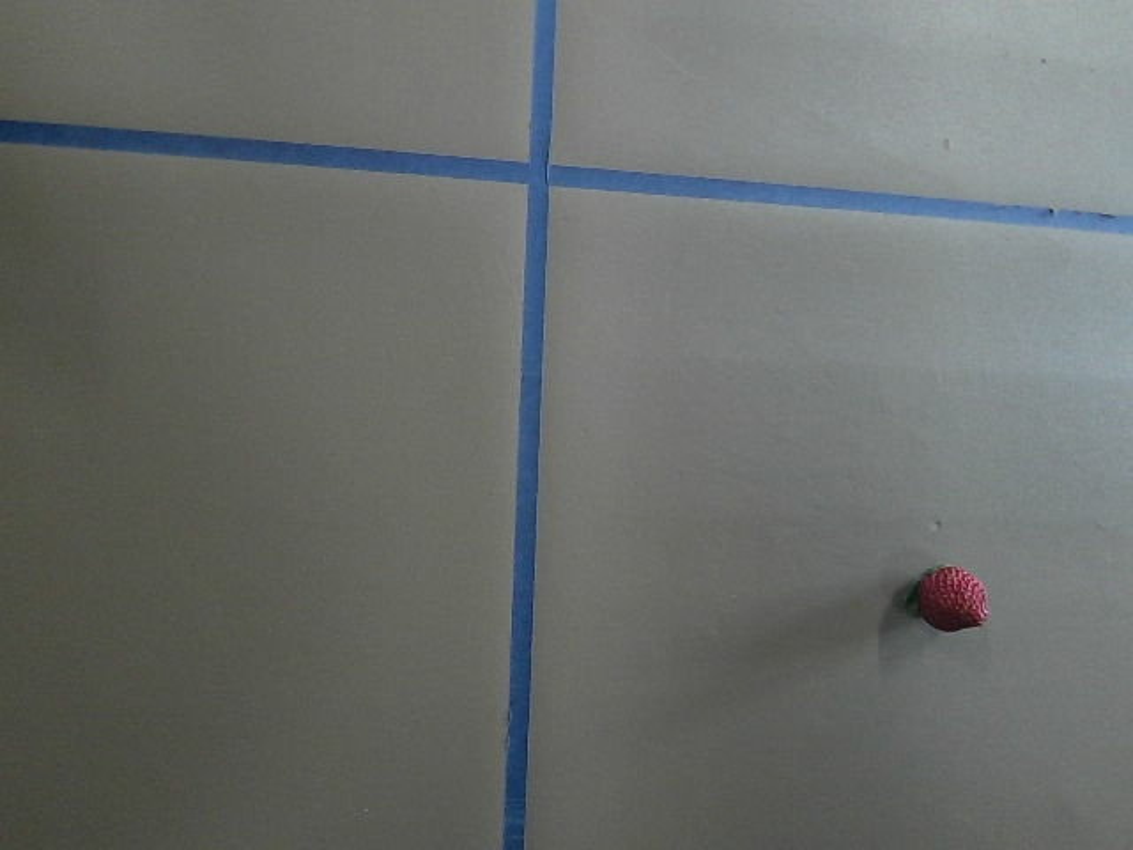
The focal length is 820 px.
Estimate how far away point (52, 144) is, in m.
0.352
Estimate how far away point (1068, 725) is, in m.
0.421
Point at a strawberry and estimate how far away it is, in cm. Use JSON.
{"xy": [949, 597], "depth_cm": 38.2}
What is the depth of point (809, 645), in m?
0.401
